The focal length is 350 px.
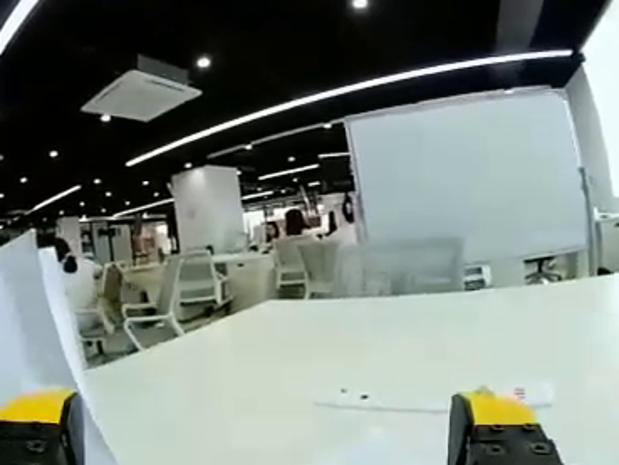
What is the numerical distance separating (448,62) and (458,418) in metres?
4.39

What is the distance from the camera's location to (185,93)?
3.27 metres

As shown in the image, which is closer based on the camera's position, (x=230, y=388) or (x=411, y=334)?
(x=230, y=388)

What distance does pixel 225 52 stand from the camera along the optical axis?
3.13 m

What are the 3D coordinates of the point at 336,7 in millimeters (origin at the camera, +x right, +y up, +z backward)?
(297, 1999, -2694)

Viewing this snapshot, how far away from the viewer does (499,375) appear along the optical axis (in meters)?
0.40

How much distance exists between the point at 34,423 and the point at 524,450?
132 millimetres

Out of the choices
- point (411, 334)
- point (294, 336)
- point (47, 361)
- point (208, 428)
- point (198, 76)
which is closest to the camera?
point (47, 361)

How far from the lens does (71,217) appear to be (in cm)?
446.8

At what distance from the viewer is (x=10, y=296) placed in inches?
7.85

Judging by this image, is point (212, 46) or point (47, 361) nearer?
point (47, 361)

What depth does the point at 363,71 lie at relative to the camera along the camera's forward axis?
3871 millimetres

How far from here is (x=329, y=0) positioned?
8.508 feet

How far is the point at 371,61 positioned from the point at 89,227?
4.49m

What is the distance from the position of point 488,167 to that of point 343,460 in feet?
3.71

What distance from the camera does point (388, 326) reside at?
2.339 ft

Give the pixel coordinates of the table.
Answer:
(603, 355)

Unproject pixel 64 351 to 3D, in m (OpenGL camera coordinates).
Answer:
(-0.169, -0.084, -0.193)
